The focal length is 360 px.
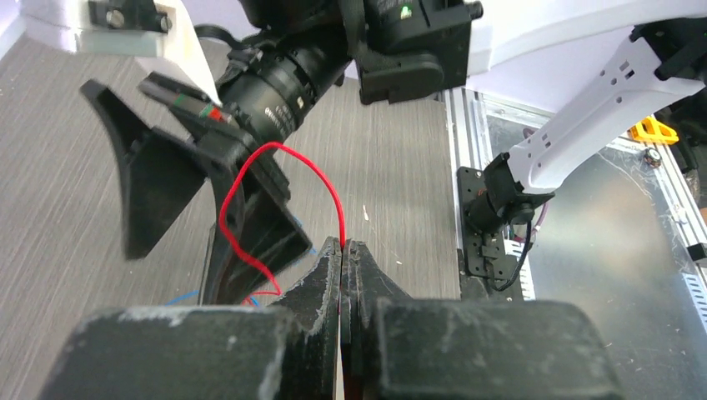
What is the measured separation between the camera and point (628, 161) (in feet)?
2.61

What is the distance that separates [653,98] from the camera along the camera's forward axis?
0.32 m

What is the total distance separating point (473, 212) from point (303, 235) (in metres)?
0.42

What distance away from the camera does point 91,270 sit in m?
0.41

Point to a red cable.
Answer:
[340, 226]

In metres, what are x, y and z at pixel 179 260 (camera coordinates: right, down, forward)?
(-0.216, 0.074, 0.446)

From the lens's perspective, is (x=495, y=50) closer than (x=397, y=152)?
Yes

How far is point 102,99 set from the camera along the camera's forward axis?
0.664 ft

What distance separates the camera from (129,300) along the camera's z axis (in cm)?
41.1

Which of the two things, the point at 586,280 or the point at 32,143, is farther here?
the point at 586,280

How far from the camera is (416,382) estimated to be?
30 mm

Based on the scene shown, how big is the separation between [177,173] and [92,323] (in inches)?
9.88

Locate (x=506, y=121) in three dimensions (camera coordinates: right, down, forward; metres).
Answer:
(0.317, -0.165, 0.743)

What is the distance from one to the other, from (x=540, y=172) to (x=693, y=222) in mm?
584

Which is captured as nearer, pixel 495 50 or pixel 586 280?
pixel 495 50

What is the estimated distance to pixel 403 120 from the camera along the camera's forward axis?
0.67 metres

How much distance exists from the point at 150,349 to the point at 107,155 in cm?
55.8

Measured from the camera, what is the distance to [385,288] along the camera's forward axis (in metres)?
0.09
